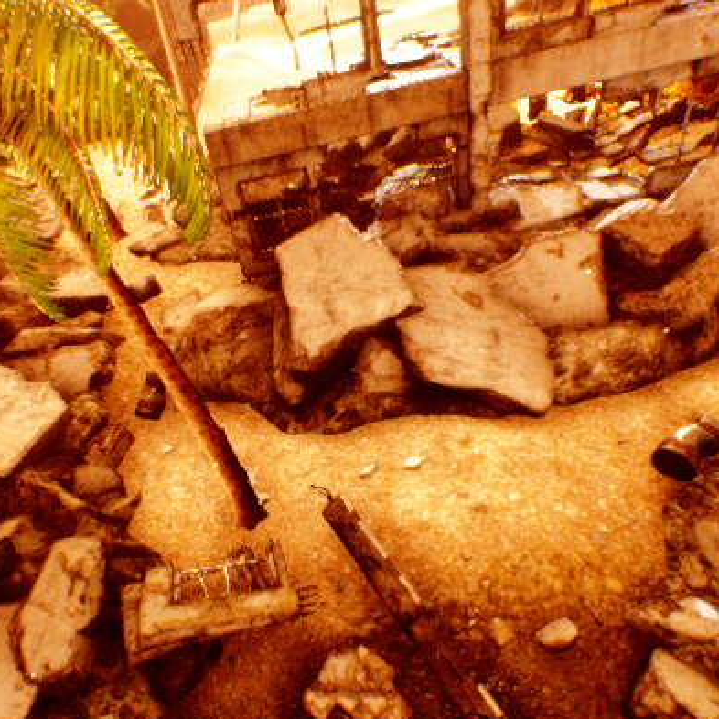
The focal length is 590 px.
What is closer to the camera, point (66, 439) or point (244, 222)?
point (66, 439)

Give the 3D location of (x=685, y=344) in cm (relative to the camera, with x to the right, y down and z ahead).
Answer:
(518, -19, 1034)

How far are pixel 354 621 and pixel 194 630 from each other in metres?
1.95

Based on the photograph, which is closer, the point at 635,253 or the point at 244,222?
the point at 635,253

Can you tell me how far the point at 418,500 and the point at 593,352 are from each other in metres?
3.99

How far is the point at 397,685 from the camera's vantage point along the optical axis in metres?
6.37

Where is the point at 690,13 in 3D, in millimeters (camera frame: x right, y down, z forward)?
(5602, -5933, 11418)

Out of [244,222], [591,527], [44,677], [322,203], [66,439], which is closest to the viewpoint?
[44,677]

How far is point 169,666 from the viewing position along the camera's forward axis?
7043 millimetres

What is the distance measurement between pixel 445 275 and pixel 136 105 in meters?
7.41

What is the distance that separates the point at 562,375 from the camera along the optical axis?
995 centimetres

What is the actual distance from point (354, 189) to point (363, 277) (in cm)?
653

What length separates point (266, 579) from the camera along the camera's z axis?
754cm

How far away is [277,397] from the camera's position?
10697 mm

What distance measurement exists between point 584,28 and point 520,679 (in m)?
10.4

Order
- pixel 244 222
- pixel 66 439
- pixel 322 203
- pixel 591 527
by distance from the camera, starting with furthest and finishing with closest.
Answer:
pixel 322 203 → pixel 244 222 → pixel 66 439 → pixel 591 527

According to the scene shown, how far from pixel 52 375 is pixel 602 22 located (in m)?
12.3

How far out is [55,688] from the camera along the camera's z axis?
6.59 metres

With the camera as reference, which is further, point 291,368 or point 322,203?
point 322,203

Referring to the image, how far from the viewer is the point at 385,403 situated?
9.94 m

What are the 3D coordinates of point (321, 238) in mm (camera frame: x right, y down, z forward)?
(-793, -2255, 11231)

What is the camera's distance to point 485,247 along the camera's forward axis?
39.7 ft

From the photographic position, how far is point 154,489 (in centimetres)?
988
